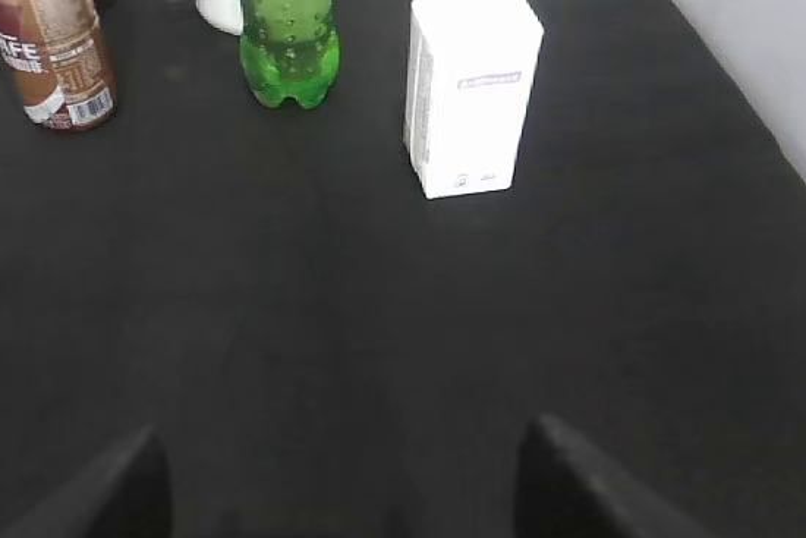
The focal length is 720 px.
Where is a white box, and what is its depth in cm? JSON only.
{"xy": [472, 91], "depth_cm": 32.4}
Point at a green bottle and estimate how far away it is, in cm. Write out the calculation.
Pixel: (290, 50)
Edges: (239, 54), (339, 54)
Size in pixels = 339 - 239 = 100 px
Actual size ~ 5.6 cm
Distance from the camera = focal length * actual size / size in pixels = 720 * 5.6 / 100 = 40.3 cm
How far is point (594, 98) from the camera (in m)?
0.415
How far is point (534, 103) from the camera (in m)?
0.414
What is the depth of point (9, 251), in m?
0.352
